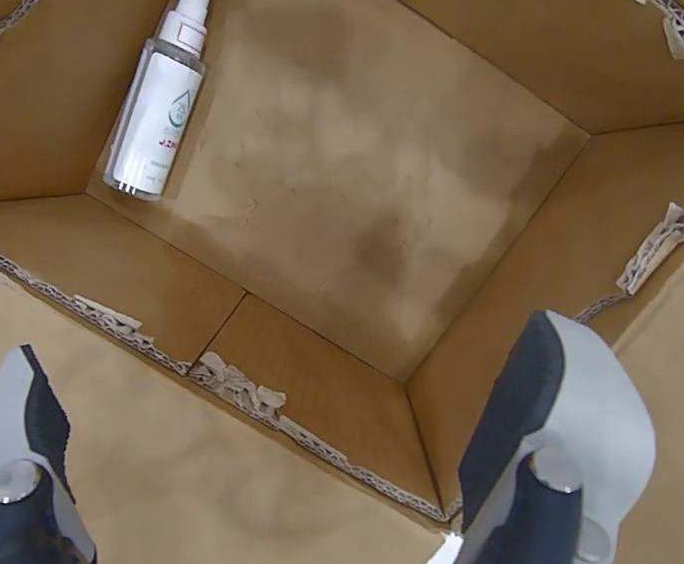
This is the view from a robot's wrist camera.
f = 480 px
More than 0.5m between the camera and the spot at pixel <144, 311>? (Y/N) N
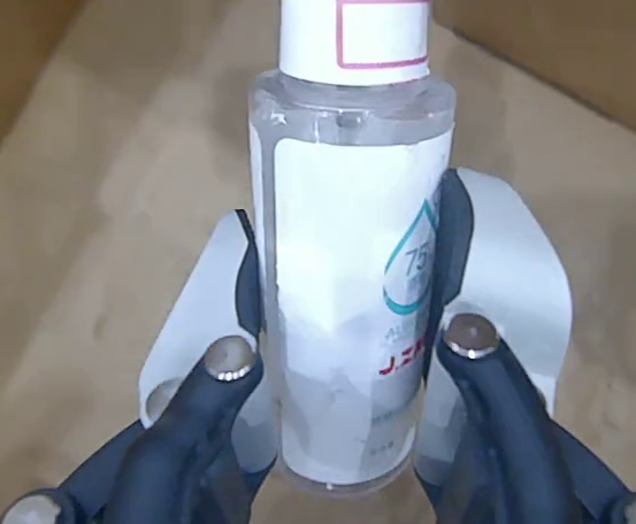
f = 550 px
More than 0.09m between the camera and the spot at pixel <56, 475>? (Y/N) Y
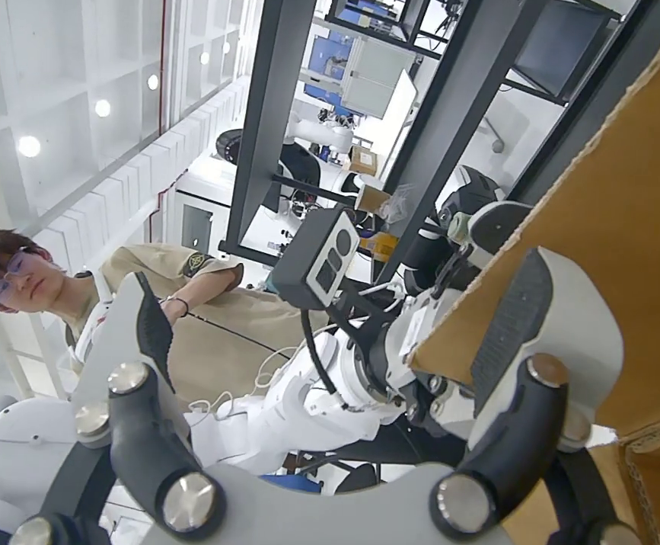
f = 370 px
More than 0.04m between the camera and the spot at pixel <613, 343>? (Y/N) Y
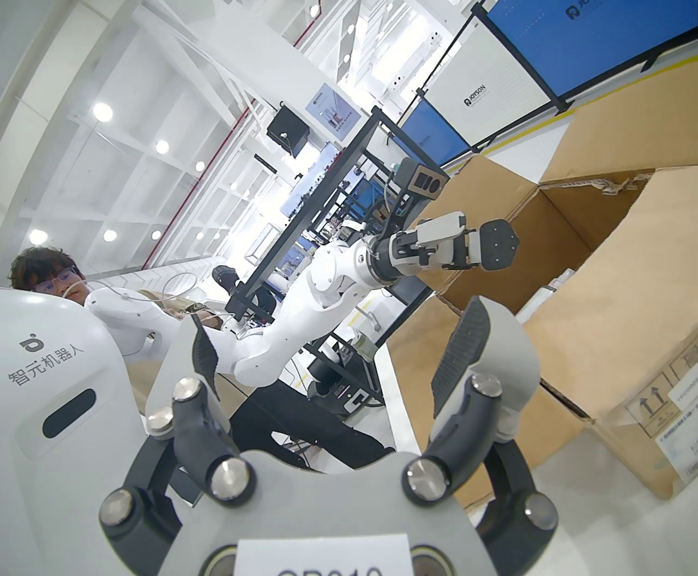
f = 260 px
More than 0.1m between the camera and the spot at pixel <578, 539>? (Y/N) Y
